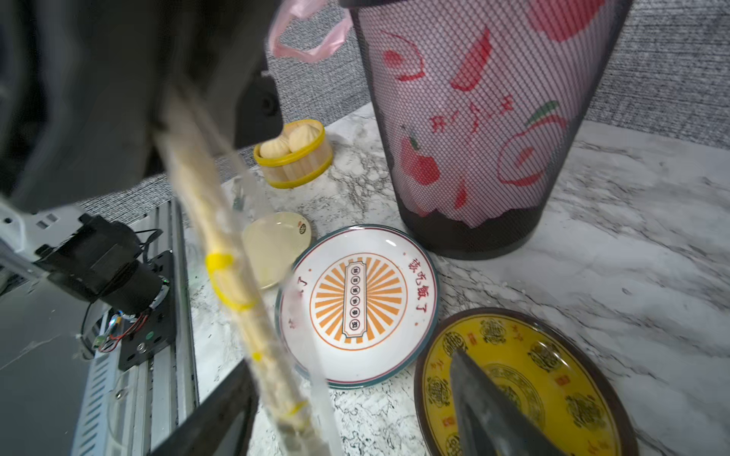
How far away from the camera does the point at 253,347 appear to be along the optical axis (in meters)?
0.069

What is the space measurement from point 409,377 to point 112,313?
46.8 cm

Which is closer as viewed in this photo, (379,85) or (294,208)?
(379,85)

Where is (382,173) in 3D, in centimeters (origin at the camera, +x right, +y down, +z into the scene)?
(5.3, -8.8, 50.1)

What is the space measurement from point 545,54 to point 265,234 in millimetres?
421

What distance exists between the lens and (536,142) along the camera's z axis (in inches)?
8.58

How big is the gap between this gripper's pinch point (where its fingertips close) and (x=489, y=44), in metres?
0.194

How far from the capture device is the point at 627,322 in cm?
23.8

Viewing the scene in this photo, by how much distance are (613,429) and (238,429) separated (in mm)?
263

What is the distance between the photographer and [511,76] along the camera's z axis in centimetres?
17.9

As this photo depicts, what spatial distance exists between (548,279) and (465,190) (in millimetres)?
139

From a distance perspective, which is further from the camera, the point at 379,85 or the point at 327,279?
the point at 327,279

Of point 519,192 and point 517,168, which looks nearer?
point 517,168

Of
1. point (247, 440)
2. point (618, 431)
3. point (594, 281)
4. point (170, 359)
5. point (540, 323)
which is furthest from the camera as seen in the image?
point (170, 359)

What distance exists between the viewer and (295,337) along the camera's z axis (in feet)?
0.968

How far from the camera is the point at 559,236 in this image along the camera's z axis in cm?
31.4

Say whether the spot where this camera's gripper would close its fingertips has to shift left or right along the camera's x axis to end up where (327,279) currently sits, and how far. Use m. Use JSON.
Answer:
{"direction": "left", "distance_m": 0.040}

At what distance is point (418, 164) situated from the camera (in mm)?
255

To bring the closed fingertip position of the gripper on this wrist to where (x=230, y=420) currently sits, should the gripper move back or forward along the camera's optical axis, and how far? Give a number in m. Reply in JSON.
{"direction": "back", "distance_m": 0.020}

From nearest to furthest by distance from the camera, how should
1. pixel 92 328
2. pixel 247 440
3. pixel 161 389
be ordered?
pixel 247 440 < pixel 161 389 < pixel 92 328

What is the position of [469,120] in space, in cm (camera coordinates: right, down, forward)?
(9.1, -7.6, 20.5)

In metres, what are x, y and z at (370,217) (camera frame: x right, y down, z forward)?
(0.024, -0.006, 0.425)

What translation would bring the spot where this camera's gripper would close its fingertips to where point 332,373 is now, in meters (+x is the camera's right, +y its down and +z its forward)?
(-0.024, 0.092, 0.161)

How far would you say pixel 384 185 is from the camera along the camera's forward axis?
474 mm

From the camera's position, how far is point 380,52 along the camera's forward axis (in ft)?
0.686

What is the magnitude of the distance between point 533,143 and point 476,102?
6.8 centimetres

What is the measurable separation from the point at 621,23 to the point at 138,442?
559 mm
